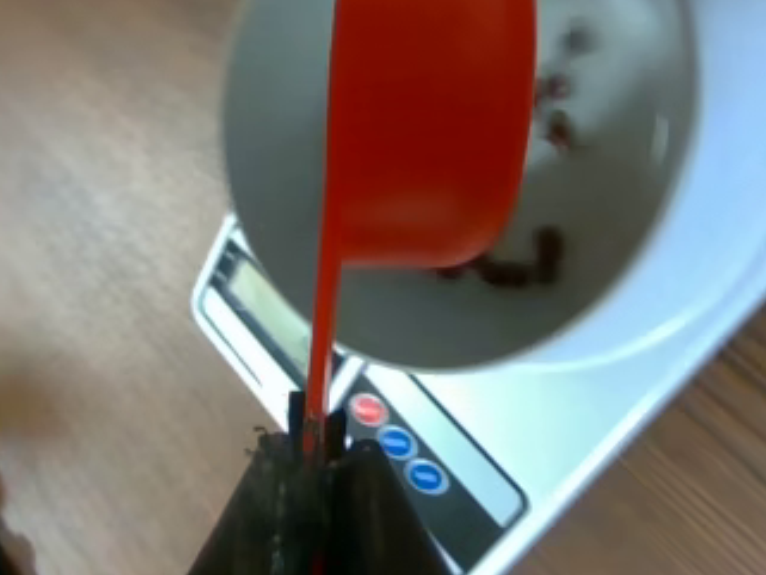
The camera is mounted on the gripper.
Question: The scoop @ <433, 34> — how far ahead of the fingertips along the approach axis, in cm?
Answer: 2.7 cm.

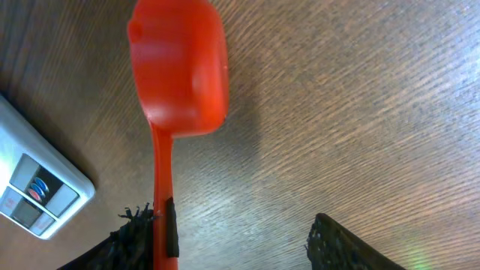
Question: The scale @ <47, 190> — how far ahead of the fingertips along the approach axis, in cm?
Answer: 10.8 cm.

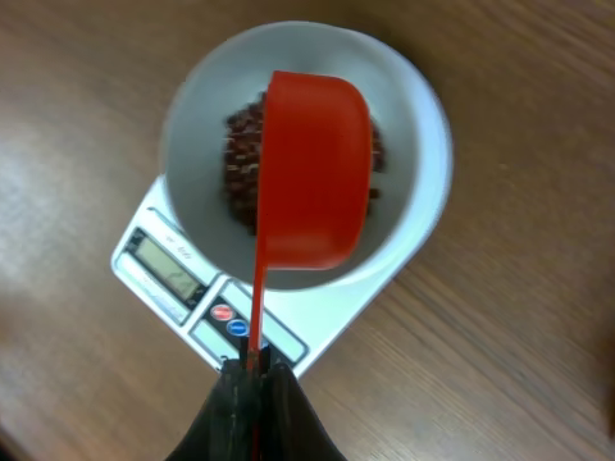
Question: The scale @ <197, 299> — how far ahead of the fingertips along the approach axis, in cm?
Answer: 16.4 cm.

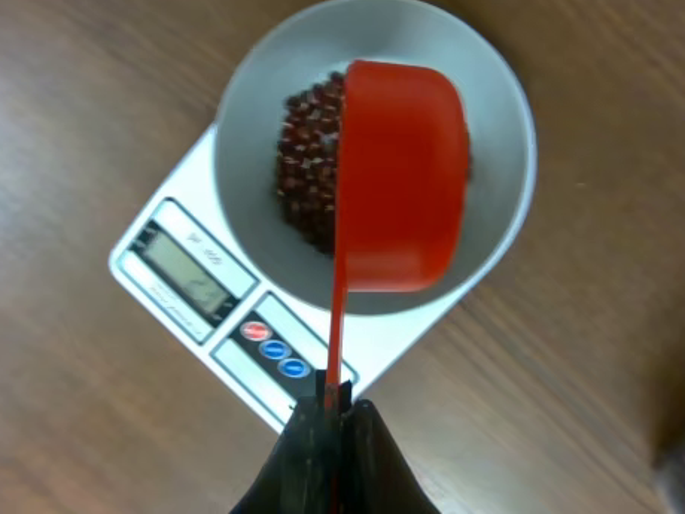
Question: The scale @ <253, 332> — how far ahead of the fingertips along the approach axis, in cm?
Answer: 14.9 cm.

